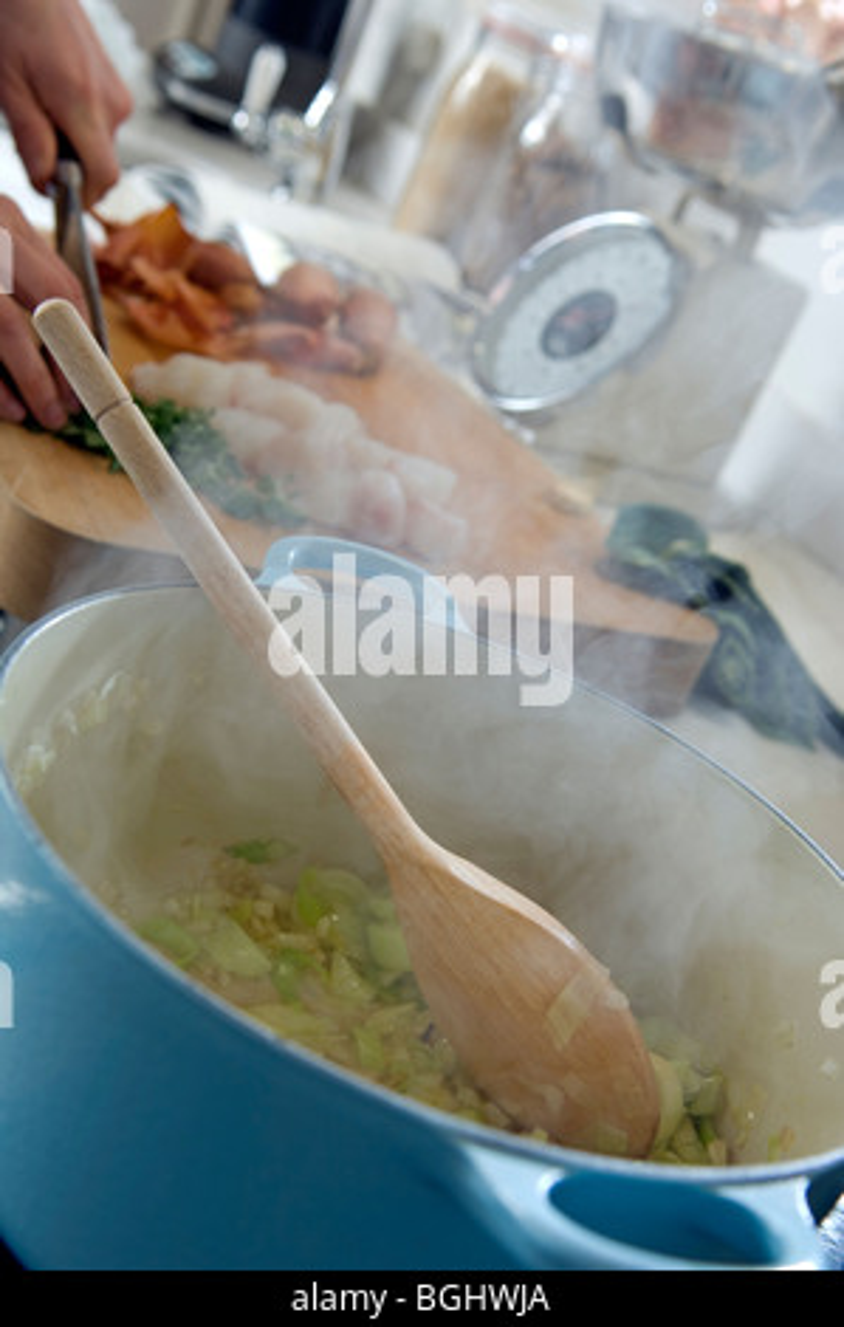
- how wide would u say the wooden spoon handle located at 221,571 is
(Unit: centimetres)
- 1.3 cm.
- What's the span of the wooden spoon located at 441,902 along its longest direction in centimetres?
- 31.9 cm.
- What's the biggest dimension of the scale dial located at 577,311 in centimetres?
- 13.0 cm.
- Please determine how far apart the wooden spoon handle located at 221,571 and the scale dial located at 577,311 are. (Unit: centimetres)
- 57.1 cm.
- If you measured straight from the glass jar located at 540,165 to the wooden spoon located at 441,902 with a ruler, what would you get in centimetres?
- 87.0 cm.
